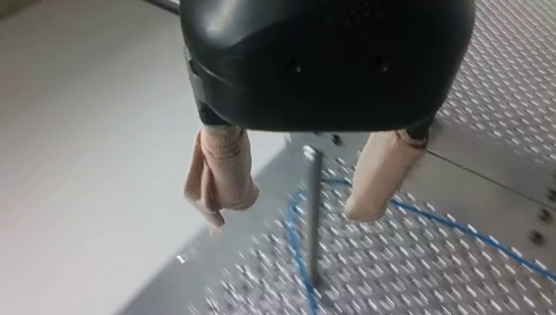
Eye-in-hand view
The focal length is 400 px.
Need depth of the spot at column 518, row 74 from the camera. ~0.525 m.
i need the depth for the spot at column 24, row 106 ~0.517 m.
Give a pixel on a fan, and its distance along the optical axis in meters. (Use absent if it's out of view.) absent
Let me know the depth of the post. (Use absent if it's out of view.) ~0.275 m.
